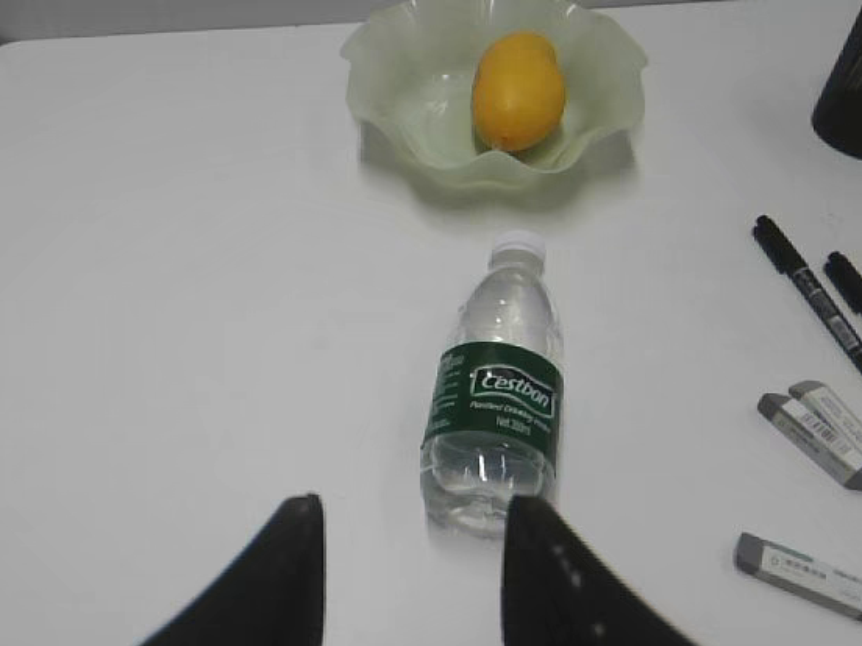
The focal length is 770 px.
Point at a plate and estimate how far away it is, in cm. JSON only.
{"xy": [395, 95], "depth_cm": 56.9}
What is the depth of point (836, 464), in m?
0.38
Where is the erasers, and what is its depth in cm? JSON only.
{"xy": [829, 433], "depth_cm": 38.4}
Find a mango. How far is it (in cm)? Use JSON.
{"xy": [519, 91], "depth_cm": 50.6}
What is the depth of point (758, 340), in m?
0.44
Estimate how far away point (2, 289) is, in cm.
47.5
